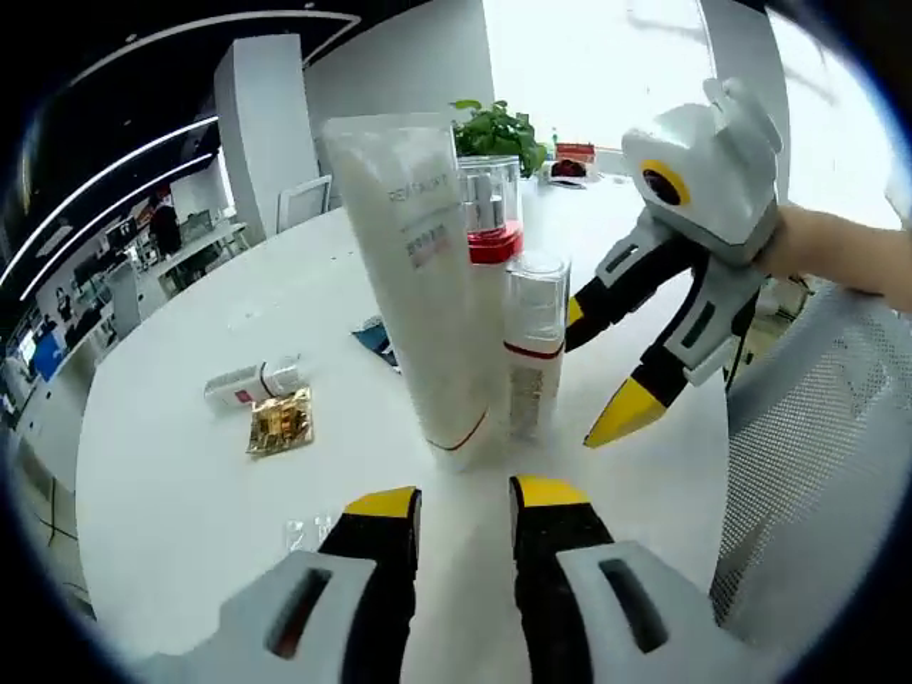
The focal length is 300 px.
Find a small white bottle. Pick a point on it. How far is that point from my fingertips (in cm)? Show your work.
Where the fingertips would meet: pixel (457, 458), depth ≈ 12.4 cm
Small white bottle: pixel (536, 274), depth ≈ 12.4 cm
Ahead = object depth - fingertip depth = 12.4 - 12.4 = 0.0 cm
Right of the fingertips ≈ 3.4 cm
Down from the fingertips ≈ -7.9 cm
Straight-line distance = √(ahead² + right² + down²) = √(0.0² + 3.4² + (-7.9)²) = 8.6 cm
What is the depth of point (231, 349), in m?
0.317
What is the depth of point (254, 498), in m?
0.161
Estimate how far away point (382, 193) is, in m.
0.079
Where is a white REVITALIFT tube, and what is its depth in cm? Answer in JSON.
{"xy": [394, 160], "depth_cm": 7.9}
